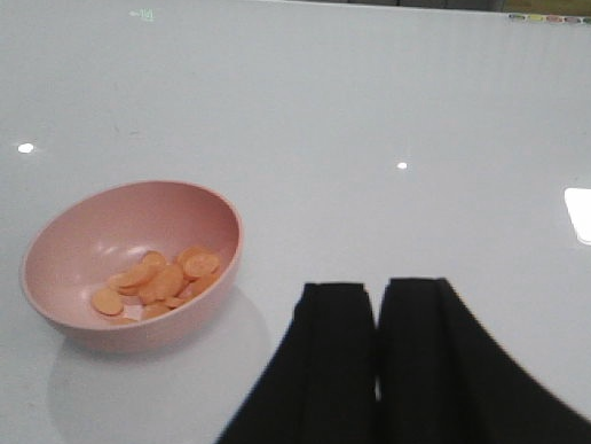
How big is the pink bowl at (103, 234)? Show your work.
Physical size: about 13.0 cm
Edge pixels: (23, 266), (236, 266)
Size in pixels = 236 - 23 = 213 px
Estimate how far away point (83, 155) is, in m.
0.537
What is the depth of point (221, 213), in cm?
41.2
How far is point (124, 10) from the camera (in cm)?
82.6
